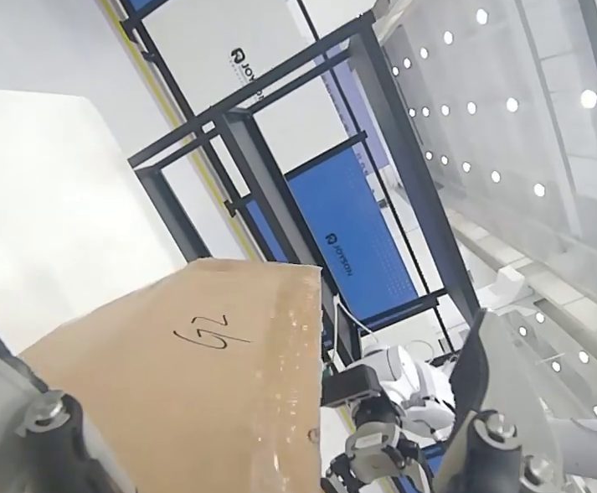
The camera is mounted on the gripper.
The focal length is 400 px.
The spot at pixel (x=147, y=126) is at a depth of 98.8 in.
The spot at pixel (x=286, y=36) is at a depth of 111.4 in.
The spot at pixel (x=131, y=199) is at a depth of 25.9 in.
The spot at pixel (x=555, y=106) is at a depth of 196.1 in.
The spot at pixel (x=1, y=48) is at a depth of 61.3 in.
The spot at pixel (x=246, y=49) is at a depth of 112.6 in.
